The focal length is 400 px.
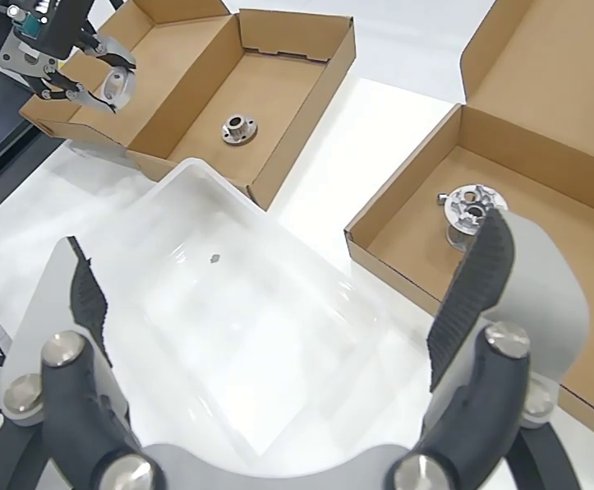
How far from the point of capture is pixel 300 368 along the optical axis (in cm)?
42.1

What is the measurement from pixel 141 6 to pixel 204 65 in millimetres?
238

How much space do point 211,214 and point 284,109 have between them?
195 mm

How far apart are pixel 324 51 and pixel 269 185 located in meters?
0.25

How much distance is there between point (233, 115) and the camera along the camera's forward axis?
1.853 feet

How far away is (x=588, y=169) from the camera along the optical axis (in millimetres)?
383

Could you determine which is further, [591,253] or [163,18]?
[163,18]

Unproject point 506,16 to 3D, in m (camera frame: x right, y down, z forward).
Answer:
(0.226, -0.241, 0.396)

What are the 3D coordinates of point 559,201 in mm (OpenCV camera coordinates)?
(283, -43, 425)

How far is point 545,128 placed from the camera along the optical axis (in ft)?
1.27

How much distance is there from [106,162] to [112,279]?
0.733 ft

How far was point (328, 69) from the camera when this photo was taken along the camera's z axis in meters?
0.51

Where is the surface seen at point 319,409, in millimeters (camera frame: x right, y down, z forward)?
(19, 159, 400)

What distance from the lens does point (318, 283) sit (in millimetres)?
451

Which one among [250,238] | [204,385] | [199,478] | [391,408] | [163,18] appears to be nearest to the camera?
[199,478]

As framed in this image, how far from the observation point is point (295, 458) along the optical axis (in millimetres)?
388

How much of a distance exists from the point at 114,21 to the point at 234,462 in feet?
2.35

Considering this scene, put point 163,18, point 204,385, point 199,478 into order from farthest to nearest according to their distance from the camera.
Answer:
point 163,18 > point 204,385 > point 199,478

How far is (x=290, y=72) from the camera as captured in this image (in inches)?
23.96

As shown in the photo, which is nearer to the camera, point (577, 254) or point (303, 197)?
point (577, 254)

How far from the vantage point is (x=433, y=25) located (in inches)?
50.95

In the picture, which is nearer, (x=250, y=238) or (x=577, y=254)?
(x=577, y=254)

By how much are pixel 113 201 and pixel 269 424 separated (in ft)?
1.23
